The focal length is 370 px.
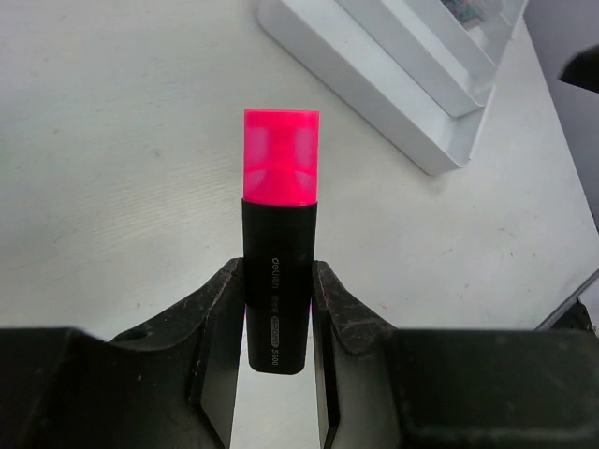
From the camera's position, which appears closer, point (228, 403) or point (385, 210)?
point (228, 403)

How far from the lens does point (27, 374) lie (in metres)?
0.032

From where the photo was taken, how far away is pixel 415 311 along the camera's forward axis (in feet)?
1.292

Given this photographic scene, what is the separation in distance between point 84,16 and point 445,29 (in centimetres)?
39.4

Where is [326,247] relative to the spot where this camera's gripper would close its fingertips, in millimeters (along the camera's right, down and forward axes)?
(37, 2, 202)

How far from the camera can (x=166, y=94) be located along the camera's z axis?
298 millimetres

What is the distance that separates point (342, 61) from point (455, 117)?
19.6 cm

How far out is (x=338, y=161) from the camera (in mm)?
370

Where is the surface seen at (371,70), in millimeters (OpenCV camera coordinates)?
(87, -174, 404)

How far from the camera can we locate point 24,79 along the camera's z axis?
254 millimetres

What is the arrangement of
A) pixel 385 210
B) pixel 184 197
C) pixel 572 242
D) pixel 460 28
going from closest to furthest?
1. pixel 184 197
2. pixel 385 210
3. pixel 460 28
4. pixel 572 242

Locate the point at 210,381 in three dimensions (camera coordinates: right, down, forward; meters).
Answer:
(-0.019, 0.035, 0.083)

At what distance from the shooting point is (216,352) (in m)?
0.089

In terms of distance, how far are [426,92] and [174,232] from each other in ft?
1.116

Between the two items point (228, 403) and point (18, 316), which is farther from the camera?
point (18, 316)

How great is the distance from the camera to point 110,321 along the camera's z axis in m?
0.261

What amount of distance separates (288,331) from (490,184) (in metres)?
0.437

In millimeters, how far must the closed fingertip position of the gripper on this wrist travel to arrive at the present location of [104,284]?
173

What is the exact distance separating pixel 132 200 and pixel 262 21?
0.674 ft

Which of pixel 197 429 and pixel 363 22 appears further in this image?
pixel 363 22

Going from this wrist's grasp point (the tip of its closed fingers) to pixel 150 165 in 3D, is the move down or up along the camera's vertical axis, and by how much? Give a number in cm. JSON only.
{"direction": "up", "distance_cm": 6.6}

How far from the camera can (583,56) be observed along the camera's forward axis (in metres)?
0.160

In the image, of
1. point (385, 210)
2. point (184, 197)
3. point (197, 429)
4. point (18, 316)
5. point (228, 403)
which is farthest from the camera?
point (385, 210)

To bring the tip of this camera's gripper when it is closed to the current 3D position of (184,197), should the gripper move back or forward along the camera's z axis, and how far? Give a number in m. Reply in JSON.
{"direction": "forward", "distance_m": 0.146}

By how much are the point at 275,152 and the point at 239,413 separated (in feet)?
0.812

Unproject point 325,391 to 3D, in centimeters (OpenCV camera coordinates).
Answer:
(0.7, 3.7, 8.2)

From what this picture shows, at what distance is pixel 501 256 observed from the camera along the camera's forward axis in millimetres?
472
